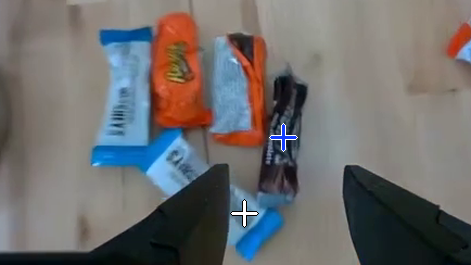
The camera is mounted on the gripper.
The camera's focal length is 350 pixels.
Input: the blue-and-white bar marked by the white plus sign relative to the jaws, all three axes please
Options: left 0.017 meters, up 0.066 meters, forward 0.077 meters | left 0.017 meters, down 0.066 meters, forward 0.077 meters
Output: left 0.017 meters, down 0.066 meters, forward 0.077 meters
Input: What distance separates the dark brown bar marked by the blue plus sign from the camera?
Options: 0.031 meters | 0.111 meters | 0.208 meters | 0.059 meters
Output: 0.208 meters
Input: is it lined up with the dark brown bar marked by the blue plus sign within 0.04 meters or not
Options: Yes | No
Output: Yes
